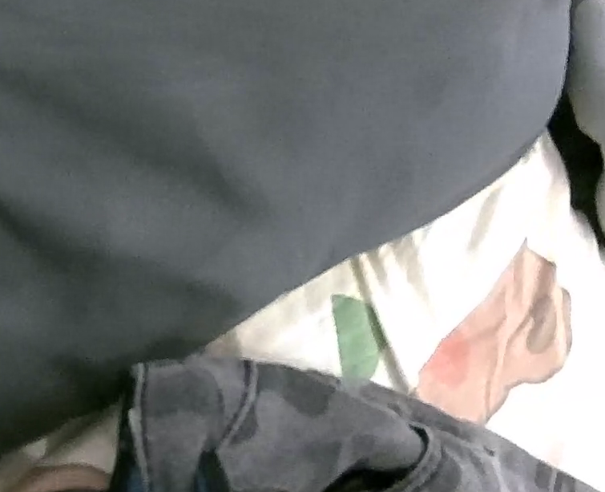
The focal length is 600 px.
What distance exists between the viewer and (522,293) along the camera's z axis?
1.236 feet

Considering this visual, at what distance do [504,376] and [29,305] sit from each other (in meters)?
0.286

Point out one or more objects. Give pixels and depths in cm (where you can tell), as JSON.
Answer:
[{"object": "grey camouflage-print garment", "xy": [330, 427]}, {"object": "pale floral sheet", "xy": [450, 323], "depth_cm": 35.3}, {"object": "large dark green-grey cloth", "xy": [10, 82], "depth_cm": 13.2}]

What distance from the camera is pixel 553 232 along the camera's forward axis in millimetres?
406

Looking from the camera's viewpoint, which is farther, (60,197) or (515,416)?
(515,416)

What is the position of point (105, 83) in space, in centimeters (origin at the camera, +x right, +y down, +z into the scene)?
(-5.2, -4.5, 15.3)

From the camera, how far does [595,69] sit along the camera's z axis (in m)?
0.395

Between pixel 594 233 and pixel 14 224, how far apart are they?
1.381 feet

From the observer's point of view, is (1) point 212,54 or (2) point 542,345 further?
(2) point 542,345

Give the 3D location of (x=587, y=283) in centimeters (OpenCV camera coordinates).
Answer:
(21.1, 2.1, 40.0)

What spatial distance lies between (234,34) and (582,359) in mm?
321

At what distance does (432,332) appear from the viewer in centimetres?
34.4

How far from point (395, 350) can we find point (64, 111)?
0.233 m

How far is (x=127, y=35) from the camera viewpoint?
150mm

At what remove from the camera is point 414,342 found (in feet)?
1.099

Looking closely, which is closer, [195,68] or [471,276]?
[195,68]

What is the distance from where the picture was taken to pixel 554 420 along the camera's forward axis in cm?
34.5

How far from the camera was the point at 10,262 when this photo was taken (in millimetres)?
157
